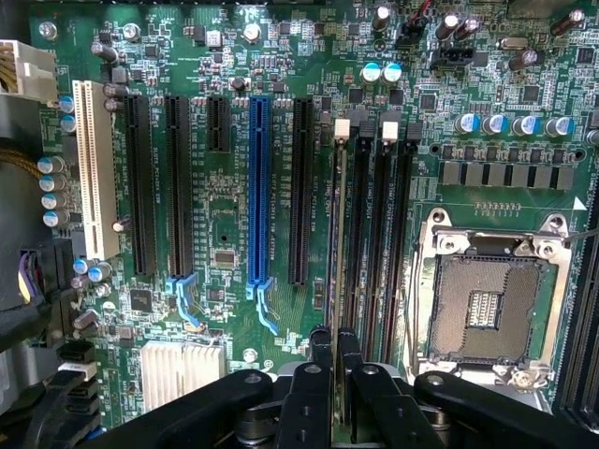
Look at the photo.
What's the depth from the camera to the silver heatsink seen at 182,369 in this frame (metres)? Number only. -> 0.199
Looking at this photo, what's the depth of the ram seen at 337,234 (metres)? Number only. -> 0.184
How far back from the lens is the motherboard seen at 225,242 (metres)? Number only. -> 0.192
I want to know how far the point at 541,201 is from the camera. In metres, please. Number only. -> 0.175
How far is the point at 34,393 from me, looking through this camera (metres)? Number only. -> 0.209
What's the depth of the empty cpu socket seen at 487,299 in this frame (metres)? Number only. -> 0.186
